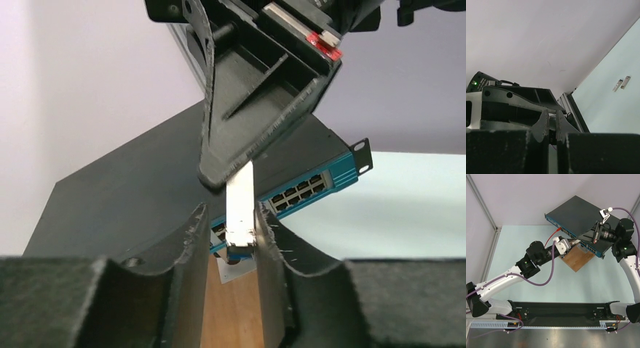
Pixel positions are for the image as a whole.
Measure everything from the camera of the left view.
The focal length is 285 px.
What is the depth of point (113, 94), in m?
0.62
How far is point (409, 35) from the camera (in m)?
0.52
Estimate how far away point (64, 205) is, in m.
0.45
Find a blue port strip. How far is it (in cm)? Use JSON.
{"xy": [320, 181], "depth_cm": 28.2}
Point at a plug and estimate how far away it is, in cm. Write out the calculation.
Position in the image: (240, 210)
Edge pixels: (240, 169), (240, 253)
Size in pixels = 253 - 169 = 84 px
Actual size: about 4.3 cm
Distance from the camera = focal length * actual size / size in pixels = 285 * 4.3 / 84 = 14.6 cm
